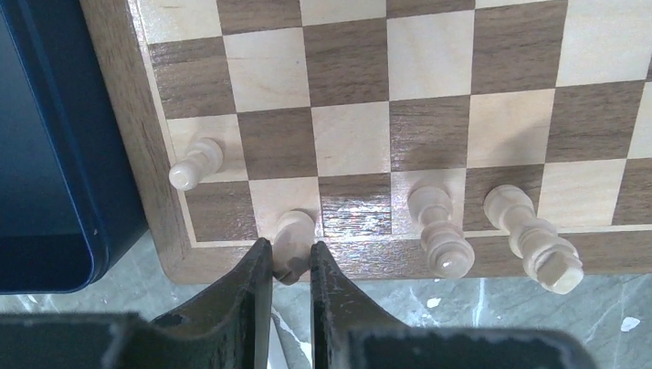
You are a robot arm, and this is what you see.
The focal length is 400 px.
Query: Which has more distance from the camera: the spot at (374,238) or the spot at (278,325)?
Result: spot at (278,325)
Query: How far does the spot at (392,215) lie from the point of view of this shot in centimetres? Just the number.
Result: 17.4
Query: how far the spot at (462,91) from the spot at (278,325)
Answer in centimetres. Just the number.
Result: 16.6
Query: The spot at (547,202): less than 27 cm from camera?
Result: Yep.
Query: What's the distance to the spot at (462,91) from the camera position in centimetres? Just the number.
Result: 15.3
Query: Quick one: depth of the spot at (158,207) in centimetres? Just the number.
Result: 18.0
